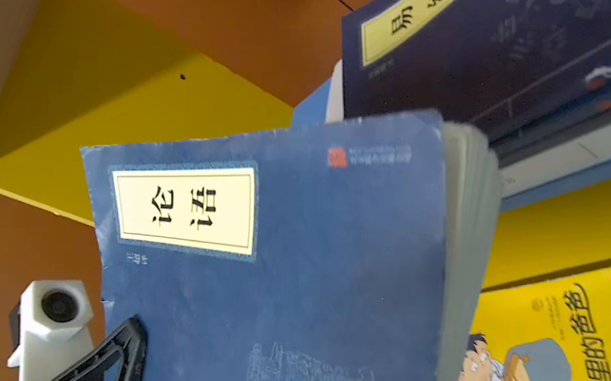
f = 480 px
**Which of the two, the surface at (558, 259) or the navy paperback at (293, 343), is further from the camera?
[a] the surface at (558, 259)
[b] the navy paperback at (293, 343)**
a

**Which one is less deep in the scene, the surface at (556, 380) or the surface at (282, 32)?
[a] the surface at (556, 380)
[b] the surface at (282, 32)**
a

**Estimate how far from the lens the surface at (303, 378) is.
[a] 151 millimeters
[b] 271 millimeters**
a

**Could you check which is nearer to the camera, the surface at (399, 20) or the surface at (259, 209)?
[a] the surface at (259, 209)
[b] the surface at (399, 20)**
a

**What's the depth to the surface at (424, 274)?
[a] 127 millimeters
[b] 188 millimeters**
a

